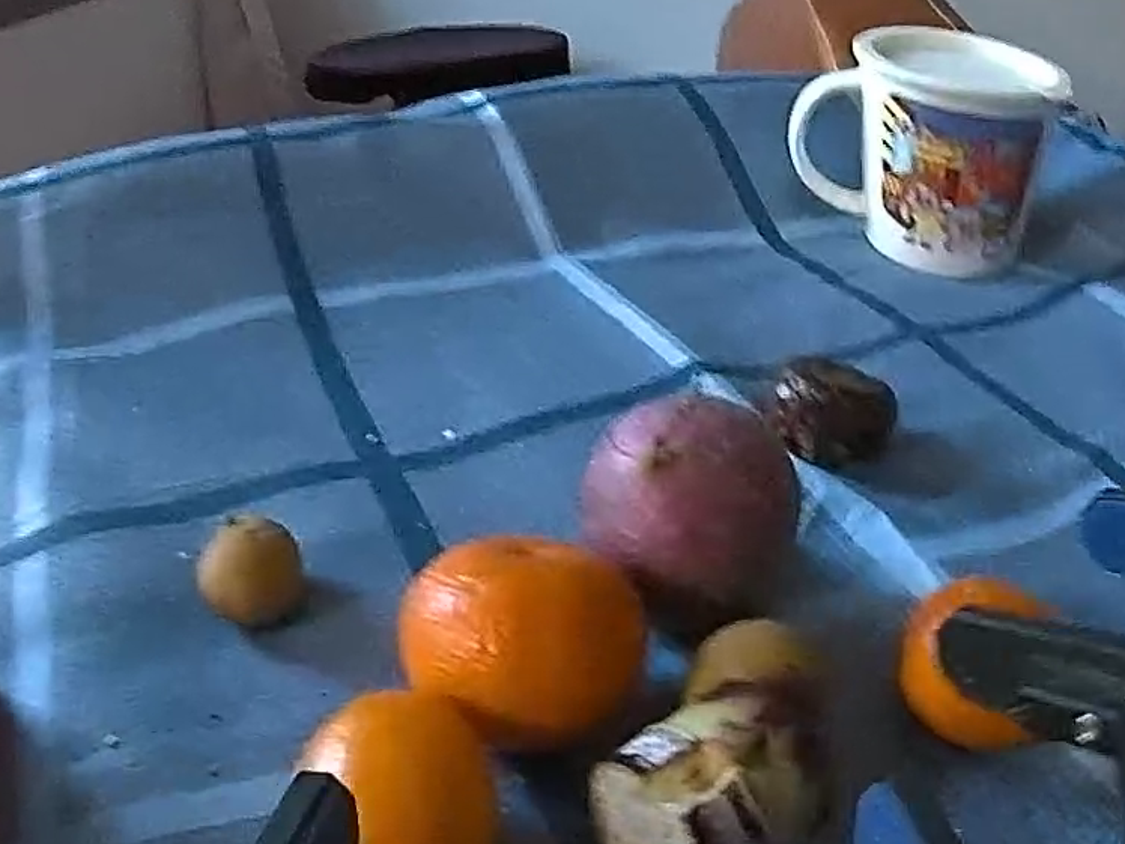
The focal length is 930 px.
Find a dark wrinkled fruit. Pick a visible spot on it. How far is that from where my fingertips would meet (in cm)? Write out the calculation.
Where the fingertips would meet: at (597, 788), depth ≈ 13.1 cm
Dark wrinkled fruit: at (832, 408), depth ≈ 25.1 cm
Ahead = object depth - fingertip depth = 25.1 - 13.1 = 12.0 cm
Right of the fingertips ≈ 6.5 cm
Down from the fingertips ≈ -7.3 cm
Straight-line distance = √(ahead² + right² + down²) = √(12.0² + 6.5² + (-7.3)²) = 15.5 cm
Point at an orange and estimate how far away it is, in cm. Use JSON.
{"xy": [411, 819], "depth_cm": 13.8}
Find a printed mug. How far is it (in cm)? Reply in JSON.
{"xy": [945, 164], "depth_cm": 34.3}
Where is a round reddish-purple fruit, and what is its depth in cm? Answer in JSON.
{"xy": [689, 495], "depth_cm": 18.1}
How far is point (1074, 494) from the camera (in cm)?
25.3
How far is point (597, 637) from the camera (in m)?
0.167
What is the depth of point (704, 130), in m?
0.408
